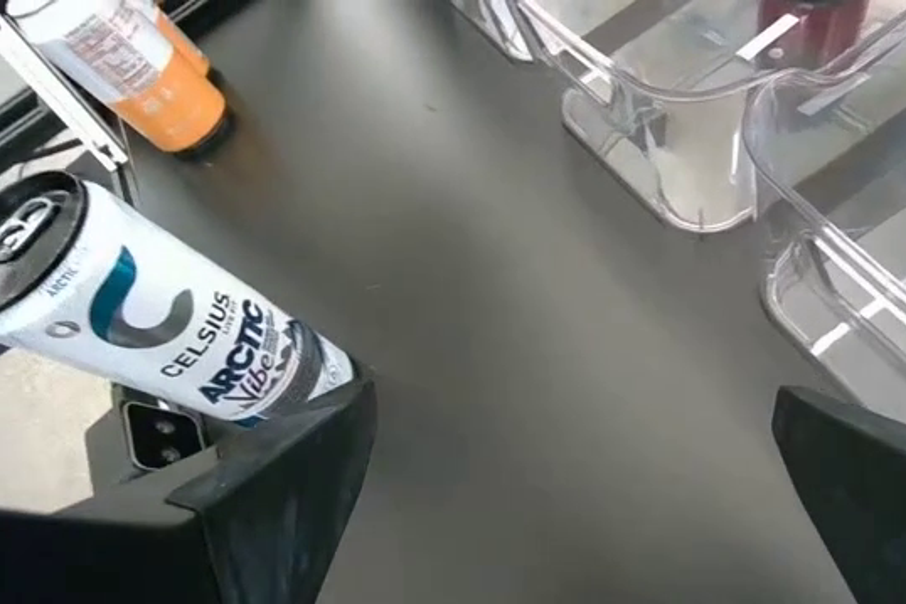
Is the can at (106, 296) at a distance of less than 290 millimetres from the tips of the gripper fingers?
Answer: Yes.
